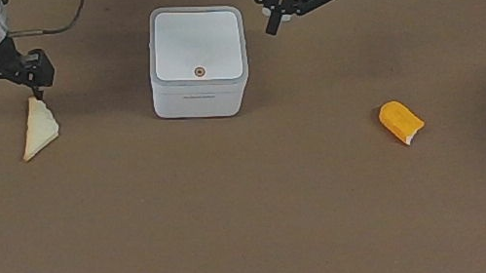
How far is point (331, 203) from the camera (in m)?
0.91
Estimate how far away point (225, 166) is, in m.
0.94
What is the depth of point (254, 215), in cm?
89.9
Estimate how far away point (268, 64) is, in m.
1.06
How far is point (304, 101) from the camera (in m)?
1.02
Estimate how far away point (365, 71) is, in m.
1.05
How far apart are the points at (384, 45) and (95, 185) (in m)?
0.57
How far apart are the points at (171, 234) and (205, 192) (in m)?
0.08
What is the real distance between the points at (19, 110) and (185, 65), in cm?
29.9
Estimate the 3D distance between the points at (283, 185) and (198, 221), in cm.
14.5
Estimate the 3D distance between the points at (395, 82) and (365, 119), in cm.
9.9
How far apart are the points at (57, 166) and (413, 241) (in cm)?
54.8
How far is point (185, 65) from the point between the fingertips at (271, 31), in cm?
16.4
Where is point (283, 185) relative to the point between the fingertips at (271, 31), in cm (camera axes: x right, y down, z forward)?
3.8, 23.5, 12.4
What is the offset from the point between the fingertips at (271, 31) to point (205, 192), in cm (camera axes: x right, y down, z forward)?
-8.3, 24.4, 11.8
